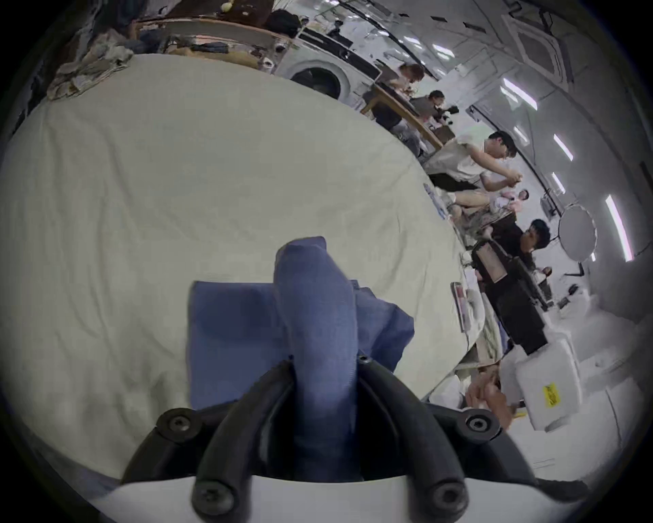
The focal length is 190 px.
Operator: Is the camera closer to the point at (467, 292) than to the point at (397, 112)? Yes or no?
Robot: Yes
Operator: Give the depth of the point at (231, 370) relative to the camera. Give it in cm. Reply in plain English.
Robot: The distance from the camera to the point at (231, 370) is 15.5 cm.
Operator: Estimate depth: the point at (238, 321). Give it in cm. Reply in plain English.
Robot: The photo places the point at (238, 321) at a depth of 17.9 cm.
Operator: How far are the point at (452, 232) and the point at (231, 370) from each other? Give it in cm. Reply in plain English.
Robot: The distance from the point at (452, 232) to the point at (231, 370) is 94.0 cm.
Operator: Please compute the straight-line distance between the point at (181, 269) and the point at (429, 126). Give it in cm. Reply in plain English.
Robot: Measured point to point, the point at (181, 269) and the point at (429, 126) are 242.4 cm apart.
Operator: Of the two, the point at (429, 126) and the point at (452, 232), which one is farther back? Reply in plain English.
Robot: Of the point at (429, 126) and the point at (452, 232), the more remote from the camera is the point at (429, 126).
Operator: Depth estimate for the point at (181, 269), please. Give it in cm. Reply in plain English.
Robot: The camera is separated from the point at (181, 269) by 16.5 cm.
